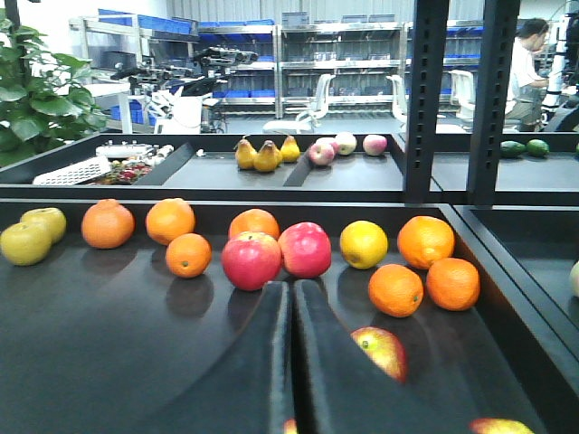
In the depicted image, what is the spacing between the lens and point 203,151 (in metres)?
1.707

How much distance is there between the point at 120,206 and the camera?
89.9 centimetres

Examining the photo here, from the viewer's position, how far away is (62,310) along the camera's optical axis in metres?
0.672

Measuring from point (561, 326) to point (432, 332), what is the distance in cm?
15.6

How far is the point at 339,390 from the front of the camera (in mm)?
70

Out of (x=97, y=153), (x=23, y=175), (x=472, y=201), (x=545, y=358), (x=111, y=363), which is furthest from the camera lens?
(x=97, y=153)

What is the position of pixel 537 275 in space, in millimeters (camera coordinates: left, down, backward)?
(-416, 120, -757)

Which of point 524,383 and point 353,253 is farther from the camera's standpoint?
point 353,253

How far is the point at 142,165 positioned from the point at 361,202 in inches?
32.45

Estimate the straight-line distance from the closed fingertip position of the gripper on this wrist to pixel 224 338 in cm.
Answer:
50.6

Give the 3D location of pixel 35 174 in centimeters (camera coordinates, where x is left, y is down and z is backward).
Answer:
(77.0, -9.1, -137.5)

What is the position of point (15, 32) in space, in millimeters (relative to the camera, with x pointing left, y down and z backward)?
(1419, -896, -2343)

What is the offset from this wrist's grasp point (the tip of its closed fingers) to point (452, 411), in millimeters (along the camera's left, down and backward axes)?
(-171, 188, -354)

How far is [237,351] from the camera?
83 millimetres

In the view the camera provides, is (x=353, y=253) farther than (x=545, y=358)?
Yes

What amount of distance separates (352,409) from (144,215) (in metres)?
0.940

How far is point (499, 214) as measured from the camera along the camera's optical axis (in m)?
0.870

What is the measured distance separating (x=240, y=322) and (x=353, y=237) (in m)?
0.244

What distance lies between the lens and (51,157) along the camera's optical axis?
1452 millimetres

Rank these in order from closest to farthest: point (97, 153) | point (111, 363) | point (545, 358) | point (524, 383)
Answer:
point (545, 358)
point (524, 383)
point (111, 363)
point (97, 153)

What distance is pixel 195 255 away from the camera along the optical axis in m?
0.744

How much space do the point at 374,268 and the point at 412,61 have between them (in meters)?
0.393

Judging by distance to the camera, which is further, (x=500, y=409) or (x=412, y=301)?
(x=412, y=301)

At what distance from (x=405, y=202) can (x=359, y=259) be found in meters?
0.238

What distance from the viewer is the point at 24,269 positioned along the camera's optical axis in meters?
0.811

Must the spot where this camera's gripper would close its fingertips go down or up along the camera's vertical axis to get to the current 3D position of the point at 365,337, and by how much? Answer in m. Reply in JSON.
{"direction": "down", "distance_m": 0.109}

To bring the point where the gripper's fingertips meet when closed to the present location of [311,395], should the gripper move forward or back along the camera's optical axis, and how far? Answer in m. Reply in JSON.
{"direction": "back", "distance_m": 0.048}
